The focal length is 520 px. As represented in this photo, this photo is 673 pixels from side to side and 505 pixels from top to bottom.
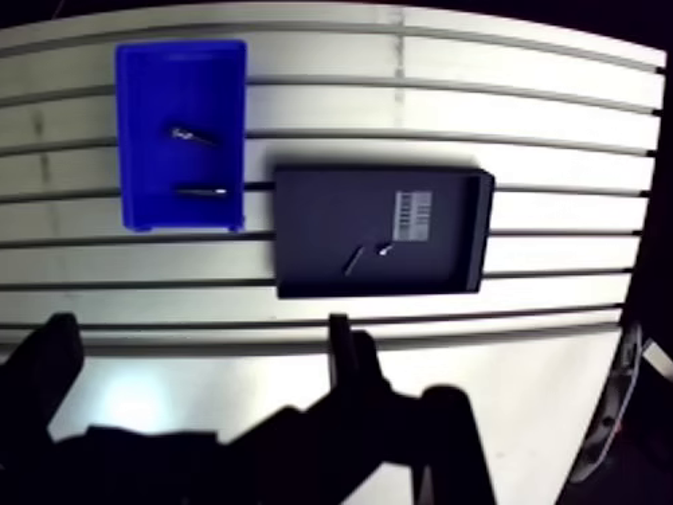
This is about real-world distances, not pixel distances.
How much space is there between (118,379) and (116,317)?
0.07 metres

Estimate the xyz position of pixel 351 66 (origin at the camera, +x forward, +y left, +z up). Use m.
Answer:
(0.451, -0.015, 0.170)

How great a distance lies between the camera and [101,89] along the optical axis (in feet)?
1.41

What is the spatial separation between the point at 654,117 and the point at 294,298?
467mm

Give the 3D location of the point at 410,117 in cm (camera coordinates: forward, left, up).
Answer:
(47.6, -7.1, 12.8)

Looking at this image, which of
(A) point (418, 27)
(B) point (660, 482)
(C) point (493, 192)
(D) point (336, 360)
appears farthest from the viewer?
(B) point (660, 482)

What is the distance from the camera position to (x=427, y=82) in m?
0.47

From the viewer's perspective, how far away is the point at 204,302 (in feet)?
1.70

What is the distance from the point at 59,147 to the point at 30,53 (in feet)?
0.33

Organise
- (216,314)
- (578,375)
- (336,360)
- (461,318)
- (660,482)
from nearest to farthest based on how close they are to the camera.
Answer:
(336,360) < (216,314) < (461,318) < (578,375) < (660,482)

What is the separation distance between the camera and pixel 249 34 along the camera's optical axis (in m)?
0.43

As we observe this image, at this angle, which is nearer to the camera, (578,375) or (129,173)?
(129,173)

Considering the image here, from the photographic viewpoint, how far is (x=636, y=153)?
20.74 inches

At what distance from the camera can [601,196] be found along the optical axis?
21.15 inches

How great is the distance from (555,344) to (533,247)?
0.441 feet

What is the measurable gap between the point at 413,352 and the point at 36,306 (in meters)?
0.42

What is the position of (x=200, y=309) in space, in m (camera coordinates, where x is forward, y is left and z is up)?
(0.520, 0.140, -0.059)

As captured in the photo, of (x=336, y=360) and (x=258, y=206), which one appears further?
(x=258, y=206)

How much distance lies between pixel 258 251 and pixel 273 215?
0.06 metres

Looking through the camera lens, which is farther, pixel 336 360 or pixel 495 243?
pixel 495 243

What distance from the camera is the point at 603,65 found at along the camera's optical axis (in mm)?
478

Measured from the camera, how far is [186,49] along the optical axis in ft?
1.18

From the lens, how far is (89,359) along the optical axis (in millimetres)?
510
